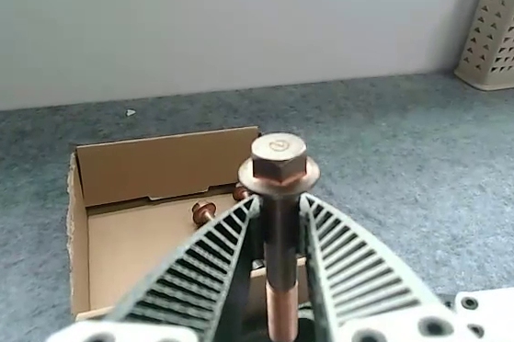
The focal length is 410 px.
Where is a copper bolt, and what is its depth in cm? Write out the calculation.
Position in the image: (203, 210)
Edge pixels: (192, 219), (214, 204)
Size in pixels = √((214 - 192)² + (219 - 204)²) = 27 px
True size ≈ 2.1 cm
Distance = focal length × true size / size in pixels = 410 × 2.1 / 27 = 31.9 cm
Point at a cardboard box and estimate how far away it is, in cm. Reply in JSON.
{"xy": [133, 189], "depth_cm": 33.9}
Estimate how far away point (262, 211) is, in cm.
11.8
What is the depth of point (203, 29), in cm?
47.4
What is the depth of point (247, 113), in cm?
48.9
